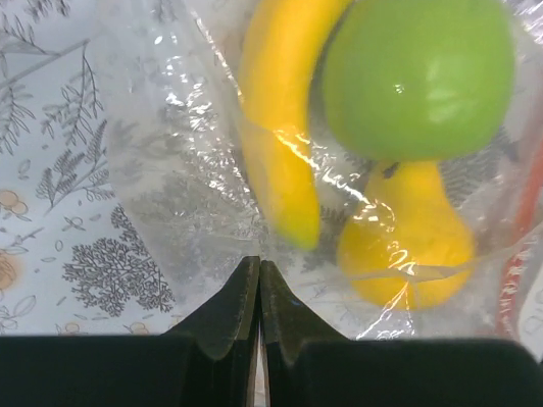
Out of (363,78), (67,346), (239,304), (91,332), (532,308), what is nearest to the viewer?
(67,346)

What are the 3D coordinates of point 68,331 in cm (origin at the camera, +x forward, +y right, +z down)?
(25.9, -13.5, 8.5)

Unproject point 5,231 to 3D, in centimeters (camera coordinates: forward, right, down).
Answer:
(22.1, -15.1, 1.5)

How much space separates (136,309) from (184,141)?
0.12 metres

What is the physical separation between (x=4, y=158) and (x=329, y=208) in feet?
0.59

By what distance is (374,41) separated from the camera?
0.559 ft

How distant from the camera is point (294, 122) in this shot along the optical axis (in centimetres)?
19.5

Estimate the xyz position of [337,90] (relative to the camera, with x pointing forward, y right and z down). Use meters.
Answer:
(0.184, 0.030, -0.051)

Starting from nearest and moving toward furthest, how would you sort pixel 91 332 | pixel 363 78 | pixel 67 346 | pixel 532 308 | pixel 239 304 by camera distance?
pixel 67 346 → pixel 239 304 → pixel 363 78 → pixel 532 308 → pixel 91 332

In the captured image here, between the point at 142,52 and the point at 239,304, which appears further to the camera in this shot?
the point at 142,52

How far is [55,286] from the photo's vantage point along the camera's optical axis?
24.2 centimetres

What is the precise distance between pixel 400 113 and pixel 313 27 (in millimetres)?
55

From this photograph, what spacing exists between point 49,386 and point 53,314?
0.26 meters

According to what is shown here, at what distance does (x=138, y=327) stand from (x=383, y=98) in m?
0.21

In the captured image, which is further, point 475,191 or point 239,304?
point 475,191

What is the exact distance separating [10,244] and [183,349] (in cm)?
24.1

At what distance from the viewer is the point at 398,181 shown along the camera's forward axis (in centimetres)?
21.9

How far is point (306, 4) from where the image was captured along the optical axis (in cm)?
17.8

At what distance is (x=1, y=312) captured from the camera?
0.24 metres

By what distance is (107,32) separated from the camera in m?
0.19

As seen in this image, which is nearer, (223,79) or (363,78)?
(363,78)

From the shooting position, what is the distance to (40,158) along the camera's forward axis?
20.7 cm

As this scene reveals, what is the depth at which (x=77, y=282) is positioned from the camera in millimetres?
244
